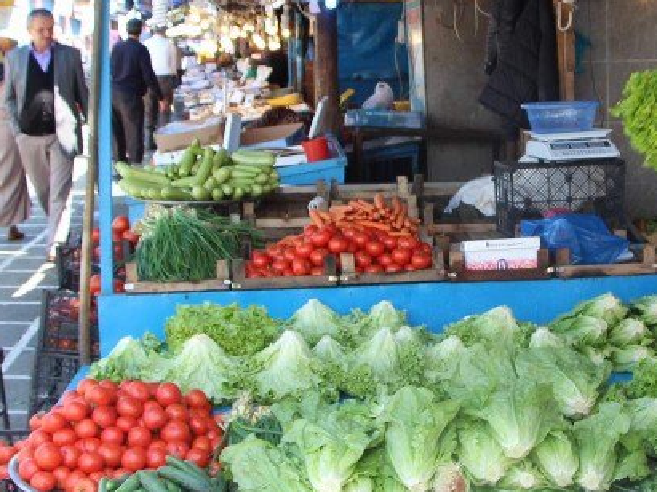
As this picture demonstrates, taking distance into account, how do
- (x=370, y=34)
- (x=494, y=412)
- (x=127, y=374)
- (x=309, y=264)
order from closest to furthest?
1. (x=494, y=412)
2. (x=127, y=374)
3. (x=309, y=264)
4. (x=370, y=34)

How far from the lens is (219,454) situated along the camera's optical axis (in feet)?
15.2

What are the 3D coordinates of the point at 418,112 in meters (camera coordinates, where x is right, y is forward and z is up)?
(0.82, 10.96, 1.23)

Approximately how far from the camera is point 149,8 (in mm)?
17918

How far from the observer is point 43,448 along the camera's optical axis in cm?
465

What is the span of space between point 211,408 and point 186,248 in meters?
1.49

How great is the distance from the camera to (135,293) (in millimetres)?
6516

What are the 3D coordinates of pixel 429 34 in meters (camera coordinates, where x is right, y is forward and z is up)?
(0.90, 10.57, 1.89)

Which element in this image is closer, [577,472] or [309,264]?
[577,472]

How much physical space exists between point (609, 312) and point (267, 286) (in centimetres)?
182

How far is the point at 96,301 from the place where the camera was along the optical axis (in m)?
6.68

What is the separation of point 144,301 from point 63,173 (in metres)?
4.53

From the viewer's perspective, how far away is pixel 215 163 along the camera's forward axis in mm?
7755

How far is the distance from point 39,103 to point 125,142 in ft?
9.44

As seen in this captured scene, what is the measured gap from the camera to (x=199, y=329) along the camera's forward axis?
5872 millimetres

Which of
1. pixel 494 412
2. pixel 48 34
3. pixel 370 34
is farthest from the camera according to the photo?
pixel 370 34

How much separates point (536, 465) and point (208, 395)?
1.64 m

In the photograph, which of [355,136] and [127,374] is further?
[355,136]

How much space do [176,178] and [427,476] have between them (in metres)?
3.96

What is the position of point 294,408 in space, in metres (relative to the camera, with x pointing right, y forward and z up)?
(-0.12, 4.75, -0.63)

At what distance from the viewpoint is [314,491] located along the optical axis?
4256 mm

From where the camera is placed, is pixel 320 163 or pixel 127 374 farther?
pixel 320 163

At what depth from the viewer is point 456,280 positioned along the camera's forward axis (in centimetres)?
636
